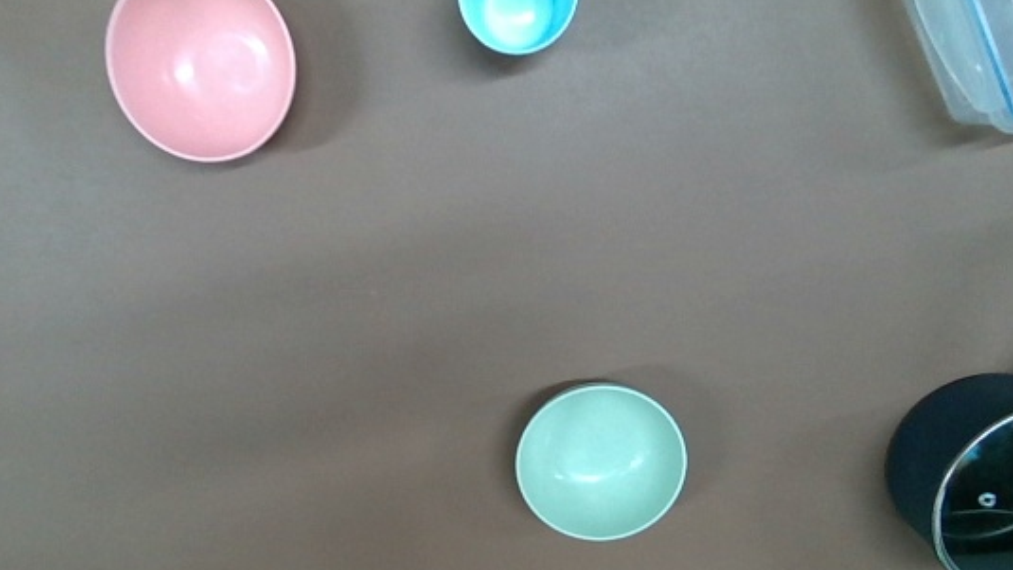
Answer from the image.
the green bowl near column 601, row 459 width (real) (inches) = 5
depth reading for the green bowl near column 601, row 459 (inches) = 25
